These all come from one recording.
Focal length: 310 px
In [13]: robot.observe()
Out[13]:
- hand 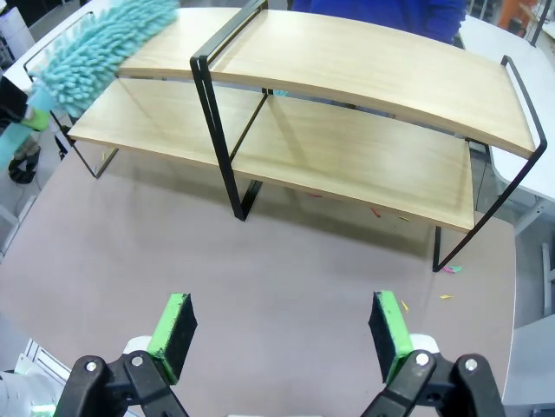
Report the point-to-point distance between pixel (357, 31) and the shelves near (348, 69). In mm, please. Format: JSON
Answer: {"result_mm": 106}
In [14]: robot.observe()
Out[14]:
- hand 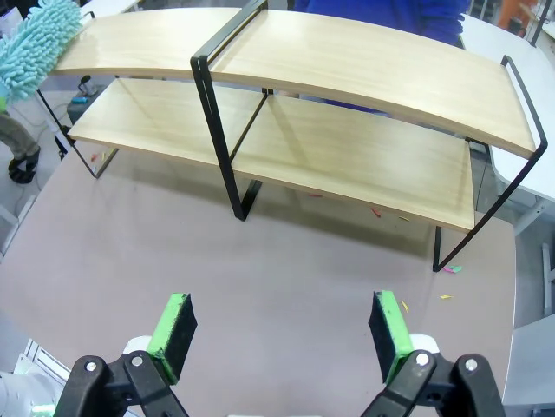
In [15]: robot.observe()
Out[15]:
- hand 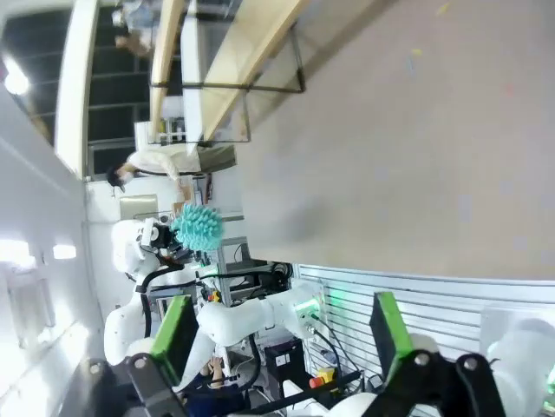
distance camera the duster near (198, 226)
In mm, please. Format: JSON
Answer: {"result_mm": 705}
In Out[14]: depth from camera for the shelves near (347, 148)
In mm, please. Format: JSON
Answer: {"result_mm": 499}
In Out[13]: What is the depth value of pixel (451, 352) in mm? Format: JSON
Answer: {"result_mm": 469}
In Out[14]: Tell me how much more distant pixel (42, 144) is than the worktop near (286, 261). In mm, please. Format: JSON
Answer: {"result_mm": 1521}
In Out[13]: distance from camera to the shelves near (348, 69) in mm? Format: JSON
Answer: {"result_mm": 324}
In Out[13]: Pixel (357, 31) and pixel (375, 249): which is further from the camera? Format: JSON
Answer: {"result": "pixel (375, 249)"}
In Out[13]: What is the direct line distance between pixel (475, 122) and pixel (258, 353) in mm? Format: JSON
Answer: {"result_mm": 466}
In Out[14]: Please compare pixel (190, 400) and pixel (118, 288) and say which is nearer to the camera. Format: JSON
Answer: {"result": "pixel (190, 400)"}
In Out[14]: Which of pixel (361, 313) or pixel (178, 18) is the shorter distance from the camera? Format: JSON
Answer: {"result": "pixel (178, 18)"}
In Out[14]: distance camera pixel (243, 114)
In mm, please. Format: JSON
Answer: {"result_mm": 555}
